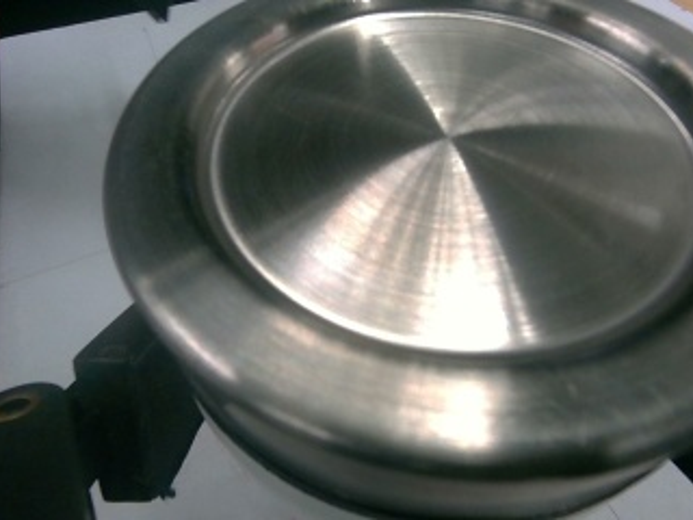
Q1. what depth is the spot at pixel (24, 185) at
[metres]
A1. 0.28 m

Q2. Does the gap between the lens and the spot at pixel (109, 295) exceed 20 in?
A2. no

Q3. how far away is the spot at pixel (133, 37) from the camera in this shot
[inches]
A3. 15 in

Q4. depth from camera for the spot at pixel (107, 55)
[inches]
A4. 14 in

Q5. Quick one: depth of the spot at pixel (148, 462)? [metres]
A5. 0.08 m

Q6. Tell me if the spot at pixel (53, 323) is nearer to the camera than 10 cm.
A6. no

